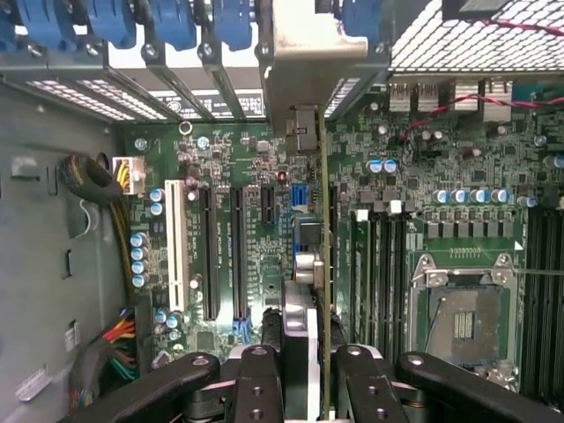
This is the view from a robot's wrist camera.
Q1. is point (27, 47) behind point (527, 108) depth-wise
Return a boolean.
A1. False

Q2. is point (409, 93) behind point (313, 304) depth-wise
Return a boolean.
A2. True

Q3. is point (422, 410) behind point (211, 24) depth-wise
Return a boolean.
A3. False

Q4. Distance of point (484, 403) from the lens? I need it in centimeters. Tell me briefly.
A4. The distance between the lens and point (484, 403) is 8 cm.

